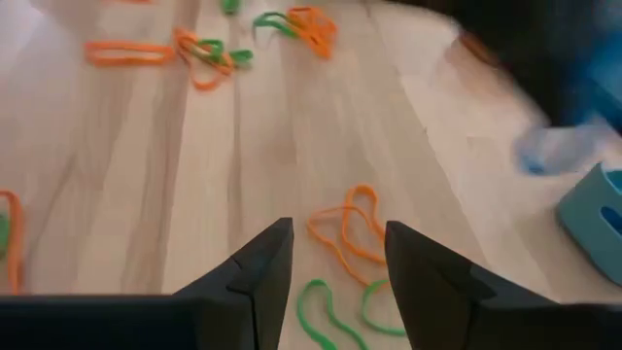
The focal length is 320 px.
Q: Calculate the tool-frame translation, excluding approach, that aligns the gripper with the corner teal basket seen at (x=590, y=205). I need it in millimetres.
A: 217 millimetres right, 58 millimetres down
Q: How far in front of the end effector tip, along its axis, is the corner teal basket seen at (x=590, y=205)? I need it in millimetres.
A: around 137 millimetres
